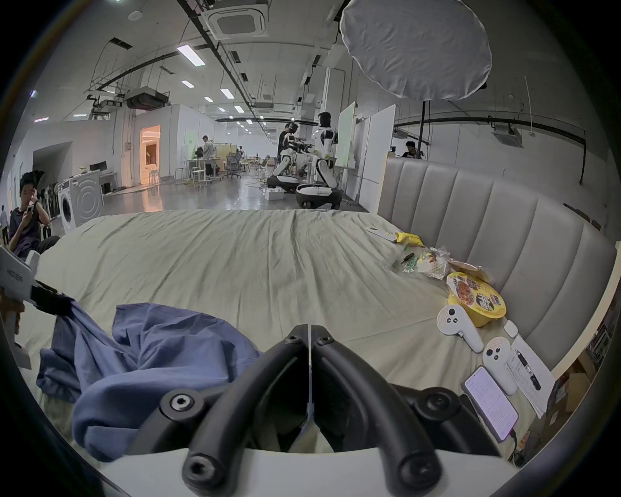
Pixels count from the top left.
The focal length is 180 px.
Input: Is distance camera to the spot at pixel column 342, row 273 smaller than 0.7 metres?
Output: Yes
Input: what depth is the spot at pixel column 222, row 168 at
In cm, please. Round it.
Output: 554 centimetres.
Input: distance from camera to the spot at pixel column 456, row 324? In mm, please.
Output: It's about 275 millimetres away.
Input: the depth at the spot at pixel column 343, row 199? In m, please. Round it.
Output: Roughly 3.64 metres from the viewpoint.
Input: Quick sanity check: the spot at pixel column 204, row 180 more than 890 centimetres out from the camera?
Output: No
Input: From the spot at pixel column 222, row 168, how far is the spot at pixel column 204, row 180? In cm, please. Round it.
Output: The distance is about 154 centimetres.
